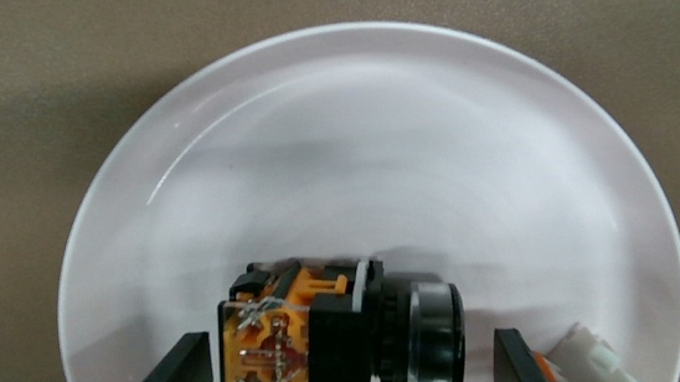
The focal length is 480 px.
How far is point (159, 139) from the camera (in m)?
0.135
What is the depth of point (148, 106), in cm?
14.5
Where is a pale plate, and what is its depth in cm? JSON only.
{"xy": [426, 149], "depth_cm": 14.6}
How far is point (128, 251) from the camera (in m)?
0.145
